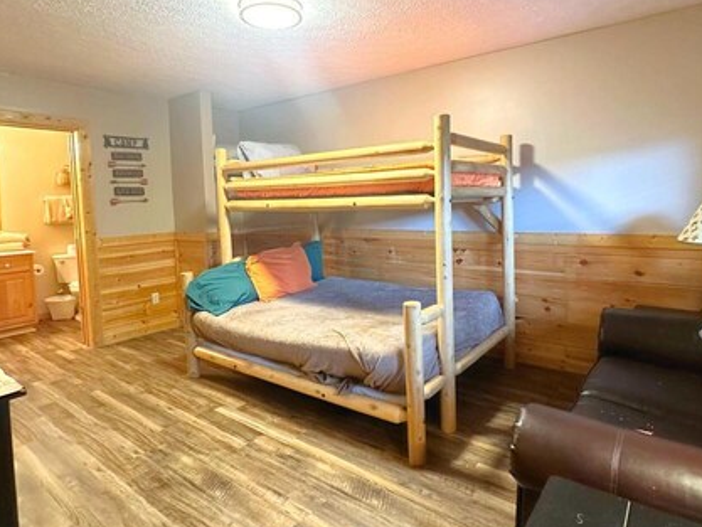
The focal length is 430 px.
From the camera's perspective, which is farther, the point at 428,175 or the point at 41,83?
the point at 41,83

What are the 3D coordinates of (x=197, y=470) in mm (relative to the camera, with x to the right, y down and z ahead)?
(-708, 956, 2162)

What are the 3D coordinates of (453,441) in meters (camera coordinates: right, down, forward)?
(0.53, 0.89, 2.26)

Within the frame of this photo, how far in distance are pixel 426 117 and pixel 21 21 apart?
2658 mm

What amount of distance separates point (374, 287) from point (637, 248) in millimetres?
1851

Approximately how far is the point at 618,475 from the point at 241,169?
2.71m

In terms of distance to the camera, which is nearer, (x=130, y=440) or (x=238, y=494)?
(x=238, y=494)

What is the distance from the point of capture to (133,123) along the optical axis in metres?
4.04

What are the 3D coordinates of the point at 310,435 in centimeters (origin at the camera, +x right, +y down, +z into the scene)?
(-20, 90, 241)

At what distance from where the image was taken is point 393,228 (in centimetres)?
374

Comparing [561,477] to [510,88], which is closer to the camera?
[561,477]

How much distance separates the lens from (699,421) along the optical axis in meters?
1.54

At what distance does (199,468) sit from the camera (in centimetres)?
218

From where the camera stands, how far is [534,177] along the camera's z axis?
9.73 feet

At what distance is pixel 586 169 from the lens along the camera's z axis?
2.74 metres

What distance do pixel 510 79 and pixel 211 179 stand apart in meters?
2.76

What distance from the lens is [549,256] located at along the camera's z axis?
9.68 feet

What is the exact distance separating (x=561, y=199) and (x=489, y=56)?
118 cm

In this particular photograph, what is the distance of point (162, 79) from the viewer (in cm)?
355

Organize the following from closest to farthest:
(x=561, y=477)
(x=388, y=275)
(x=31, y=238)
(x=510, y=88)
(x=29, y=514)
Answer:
(x=561, y=477)
(x=29, y=514)
(x=510, y=88)
(x=388, y=275)
(x=31, y=238)

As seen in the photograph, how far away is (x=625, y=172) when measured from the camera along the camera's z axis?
2.60 metres

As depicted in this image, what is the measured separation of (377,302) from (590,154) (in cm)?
173

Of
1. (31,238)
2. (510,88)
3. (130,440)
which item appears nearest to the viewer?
(130,440)
